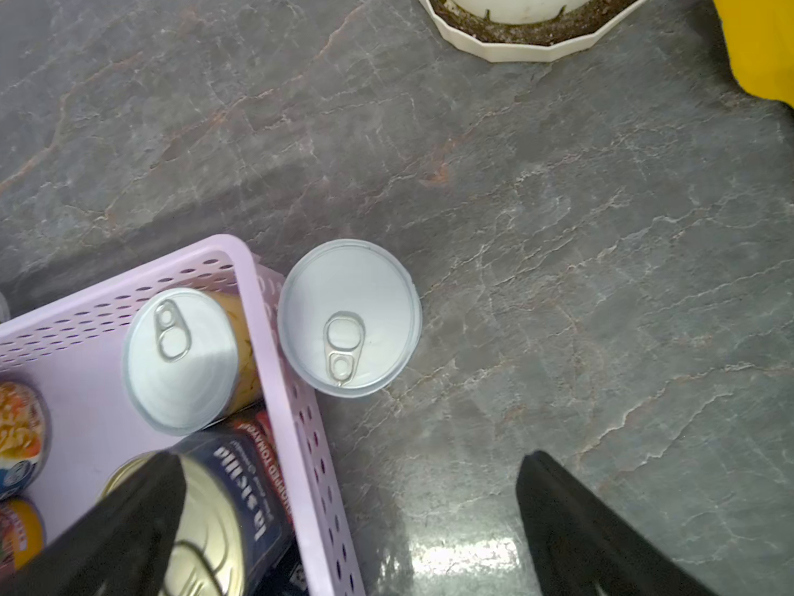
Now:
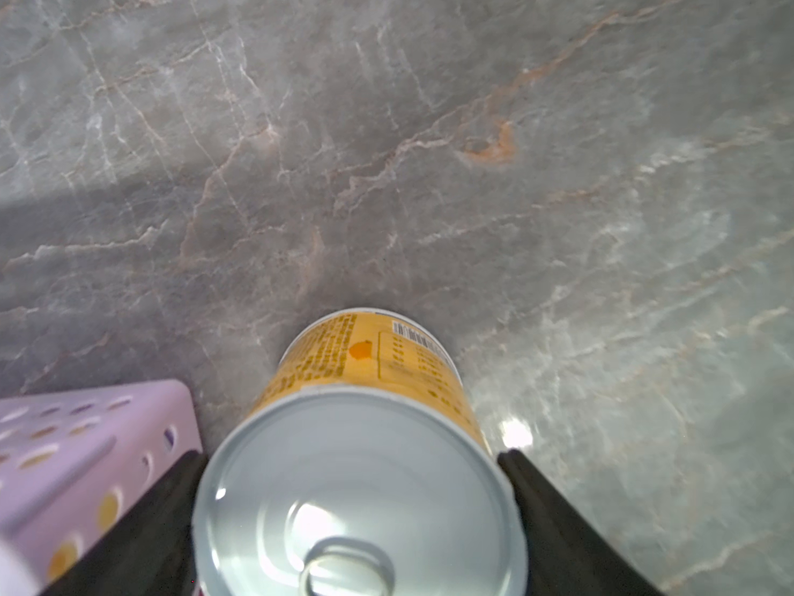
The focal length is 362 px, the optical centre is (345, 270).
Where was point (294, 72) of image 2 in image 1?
[336, 151]
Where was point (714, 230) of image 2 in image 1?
[563, 207]
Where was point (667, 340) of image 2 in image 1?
[551, 270]
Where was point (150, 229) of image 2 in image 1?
[260, 232]
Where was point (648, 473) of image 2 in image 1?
[558, 358]
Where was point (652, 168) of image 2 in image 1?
[522, 178]
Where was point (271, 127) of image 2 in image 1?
[324, 177]
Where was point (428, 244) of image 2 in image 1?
[407, 227]
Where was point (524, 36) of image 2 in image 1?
[447, 125]
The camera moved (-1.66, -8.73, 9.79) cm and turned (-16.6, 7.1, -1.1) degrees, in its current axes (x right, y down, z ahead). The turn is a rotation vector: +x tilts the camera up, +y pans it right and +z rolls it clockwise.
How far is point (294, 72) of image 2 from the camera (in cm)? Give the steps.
Match in image 1: (336, 151)
Lens distortion: small, but non-square pixels can throw off triangulation
Depth by eye ≈ 12.9 cm
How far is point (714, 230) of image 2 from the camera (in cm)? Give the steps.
Match in image 1: (563, 207)
Lens distortion: small
Without the rotation = (563, 207) rotated by (16.6, -7.1, 1.1) degrees = (525, 102)
Shift in x = 525 - 714 = -189 px
Pixels from centre = 525 - 345 = 180 px
Depth = (focal length * move right - pixels from centre * move ahead) / shift = (362 * (-1.66) - 180 * 9.79) / (-189) = (-600.92 - 1762.2) / (-189) = -2363.12 / (-189) = 12.5 cm
